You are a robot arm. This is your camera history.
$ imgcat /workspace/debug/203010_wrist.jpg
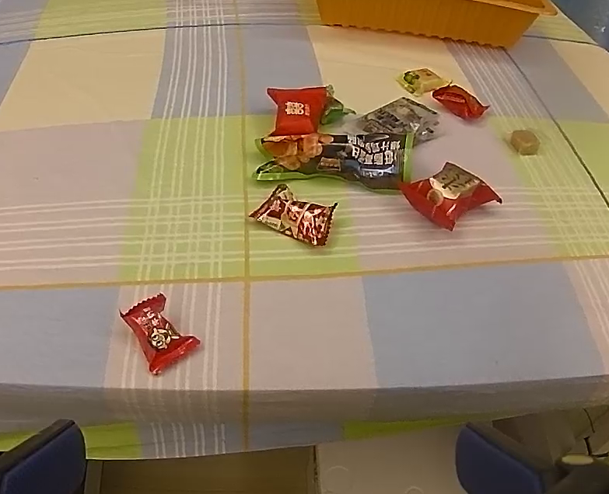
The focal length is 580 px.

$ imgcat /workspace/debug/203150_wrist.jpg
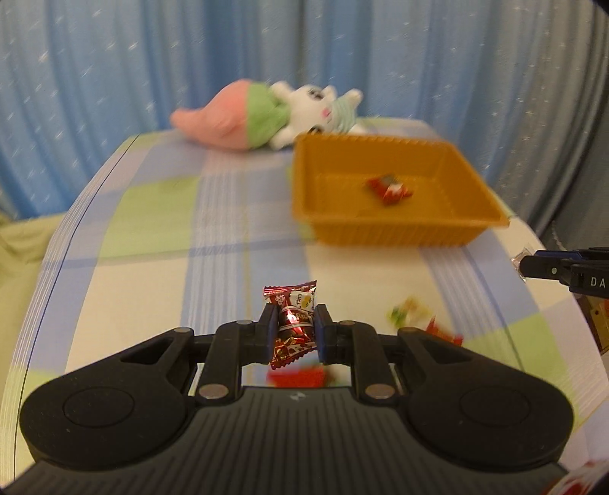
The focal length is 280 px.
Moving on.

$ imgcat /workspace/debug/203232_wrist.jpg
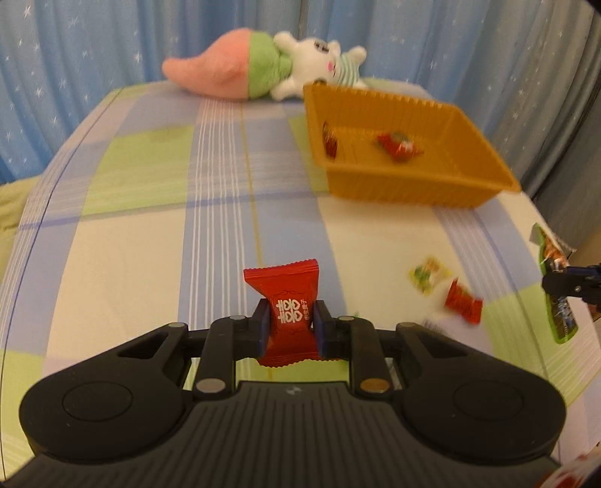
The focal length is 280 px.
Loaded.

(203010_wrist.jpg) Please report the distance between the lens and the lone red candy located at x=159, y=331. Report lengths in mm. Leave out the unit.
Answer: 305
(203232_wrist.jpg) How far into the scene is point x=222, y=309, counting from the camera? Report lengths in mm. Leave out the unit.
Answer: 232
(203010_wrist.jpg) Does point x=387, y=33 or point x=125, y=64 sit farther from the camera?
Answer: point x=387, y=33
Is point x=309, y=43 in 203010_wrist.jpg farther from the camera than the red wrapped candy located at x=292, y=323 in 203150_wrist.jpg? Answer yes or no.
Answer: Yes
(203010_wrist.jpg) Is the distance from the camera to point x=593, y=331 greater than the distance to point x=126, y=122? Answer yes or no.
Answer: No
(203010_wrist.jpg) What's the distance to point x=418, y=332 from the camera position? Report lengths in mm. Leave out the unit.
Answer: 337
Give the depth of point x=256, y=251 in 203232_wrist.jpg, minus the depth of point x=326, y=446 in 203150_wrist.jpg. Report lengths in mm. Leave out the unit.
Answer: 228
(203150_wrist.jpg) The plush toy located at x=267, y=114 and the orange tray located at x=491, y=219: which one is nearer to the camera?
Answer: orange tray
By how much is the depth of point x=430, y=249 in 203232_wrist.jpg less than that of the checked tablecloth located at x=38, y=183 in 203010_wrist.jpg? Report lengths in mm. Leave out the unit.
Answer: 114
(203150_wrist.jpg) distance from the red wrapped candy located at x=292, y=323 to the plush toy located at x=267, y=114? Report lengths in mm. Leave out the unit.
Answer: 419
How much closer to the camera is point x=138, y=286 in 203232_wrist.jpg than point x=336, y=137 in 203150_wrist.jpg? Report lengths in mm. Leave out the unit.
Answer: 194
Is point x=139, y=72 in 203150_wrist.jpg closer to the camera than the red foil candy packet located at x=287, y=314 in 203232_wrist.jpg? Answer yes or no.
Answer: No
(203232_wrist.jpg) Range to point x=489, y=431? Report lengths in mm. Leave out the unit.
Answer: 37
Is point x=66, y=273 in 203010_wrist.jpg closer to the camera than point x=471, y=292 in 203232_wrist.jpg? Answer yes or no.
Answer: No
